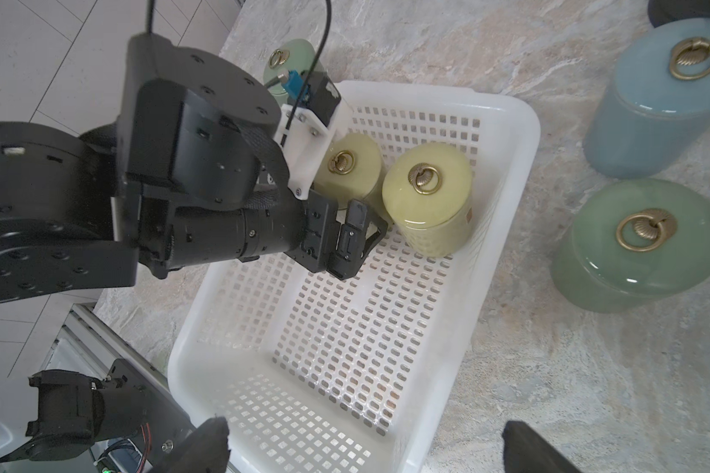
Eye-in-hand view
Question: From the camera's view, if a tape measure were pulled out from the pale blue canister at (692, 64) to reach the gripper, which way would it extend, left or right?
Answer: left

Question: Using clock directions with 12 straight ahead, is the green canister at (641, 247) nearer 3 o'clock or 9 o'clock for someone in front of the camera facing it?
Answer: 9 o'clock

Question: If y grows downward from the top of the photo, does the pale blue canister at (692, 64) have a smaller y than the green canister at (641, 247)?
Answer: yes

